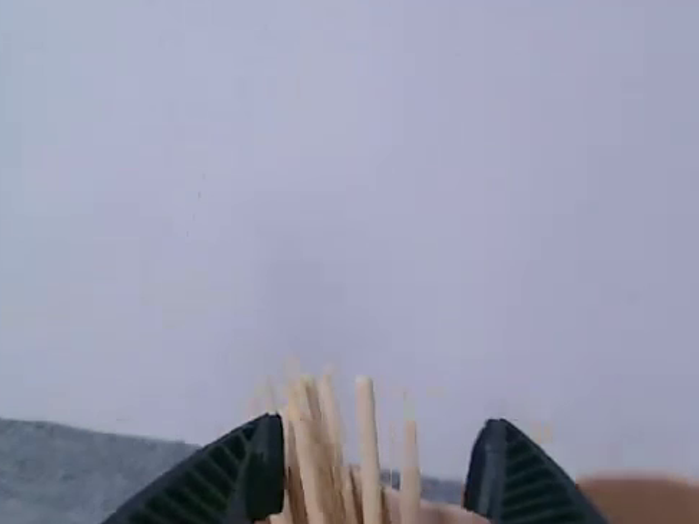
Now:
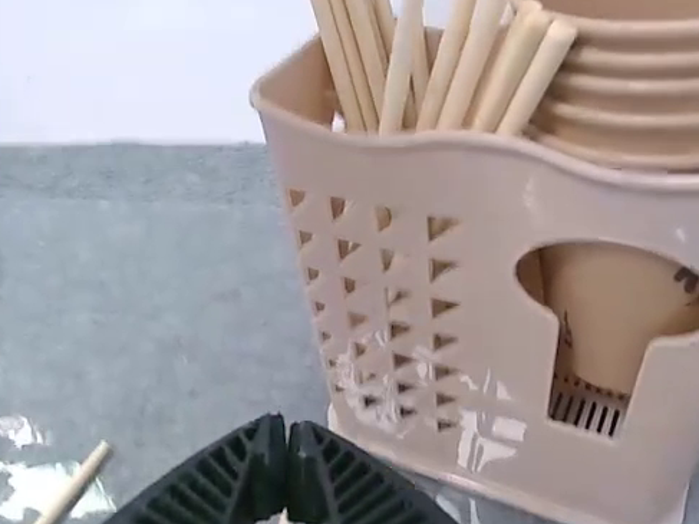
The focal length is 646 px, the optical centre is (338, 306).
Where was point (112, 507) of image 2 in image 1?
out of view
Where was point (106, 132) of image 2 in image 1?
[35, 408]
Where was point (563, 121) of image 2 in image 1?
out of view
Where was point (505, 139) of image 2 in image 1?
out of view
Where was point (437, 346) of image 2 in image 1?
out of view
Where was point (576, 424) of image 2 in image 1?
out of view
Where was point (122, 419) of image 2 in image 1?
out of view
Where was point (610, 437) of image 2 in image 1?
out of view
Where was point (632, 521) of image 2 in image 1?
out of view
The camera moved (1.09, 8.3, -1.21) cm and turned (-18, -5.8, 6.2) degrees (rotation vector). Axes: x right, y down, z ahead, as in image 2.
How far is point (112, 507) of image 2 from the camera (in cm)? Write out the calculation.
Match in image 1: out of view, so can't triangulate
Depth by eye ~ 27.6 cm
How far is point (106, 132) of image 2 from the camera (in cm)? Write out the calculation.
Match in image 1: (35, 408)
Lens distortion: small
Without the rotation = (35, 408) rotated by (18, 5.8, -6.2) degrees = (115, 231)
Parallax in y = 231 - 132 = 99 px
Pixels from centre = 231 - 306 = -75 px
Depth = (focal length * move down - pixels from centre * move ahead) / parallax = (646 * 8.3 - (-75) * (-1.21)) / 99 = (5361.8 - 90.75) / 99 = 5271.05 / 99 = 53.2 cm
